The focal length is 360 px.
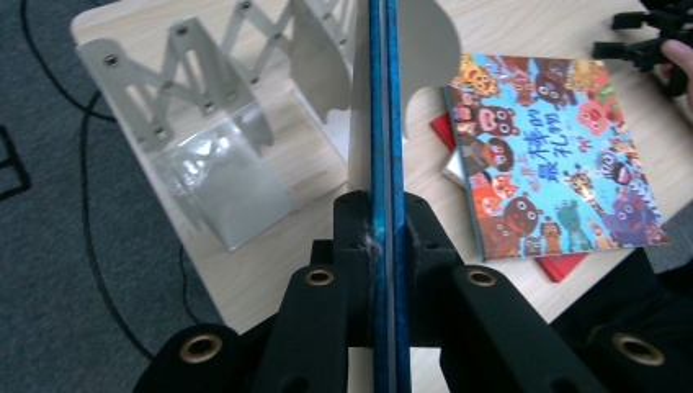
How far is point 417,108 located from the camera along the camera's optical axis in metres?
0.464

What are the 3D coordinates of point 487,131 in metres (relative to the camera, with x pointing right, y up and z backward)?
(0.172, 0.079, -0.431)

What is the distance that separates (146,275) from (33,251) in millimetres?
286

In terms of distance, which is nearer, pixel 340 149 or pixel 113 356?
pixel 340 149

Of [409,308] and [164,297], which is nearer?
[409,308]

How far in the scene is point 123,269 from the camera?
3.053 ft

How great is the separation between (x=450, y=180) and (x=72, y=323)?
0.982m

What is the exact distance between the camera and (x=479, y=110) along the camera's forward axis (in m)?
0.438

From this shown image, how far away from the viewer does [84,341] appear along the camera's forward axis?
87.3 centimetres

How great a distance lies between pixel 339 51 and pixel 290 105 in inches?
6.20

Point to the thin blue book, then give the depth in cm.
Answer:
(384, 123), 9.5 cm

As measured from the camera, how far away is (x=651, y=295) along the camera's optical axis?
0.543 meters

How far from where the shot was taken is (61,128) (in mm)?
1002

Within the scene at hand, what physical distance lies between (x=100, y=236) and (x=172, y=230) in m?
0.181

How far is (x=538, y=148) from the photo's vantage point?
439 millimetres

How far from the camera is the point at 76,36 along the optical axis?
40.8 centimetres

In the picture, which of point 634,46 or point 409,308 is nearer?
point 409,308

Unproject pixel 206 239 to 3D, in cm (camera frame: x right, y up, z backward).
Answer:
(-14.8, -4.6, -37.4)
